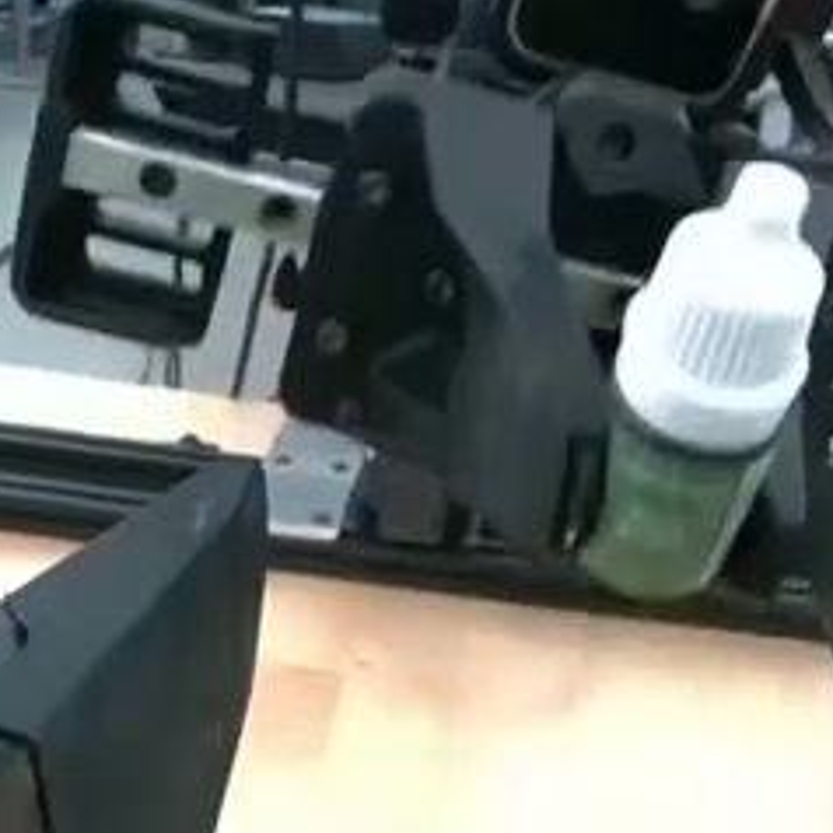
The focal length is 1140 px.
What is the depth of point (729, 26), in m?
0.207
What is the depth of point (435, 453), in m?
0.181
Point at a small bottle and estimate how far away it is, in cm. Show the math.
Pixel: (712, 358)
Edges: (618, 365), (794, 398)
Size in the image = sqrt((794 - 618)**2 + (398 - 365)**2) = 179 px
Actual size ~ 1.8 cm
Distance = focal length * actual size / size in the image = 1140 * 1.8 / 179 = 11.5 cm
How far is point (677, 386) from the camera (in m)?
0.112
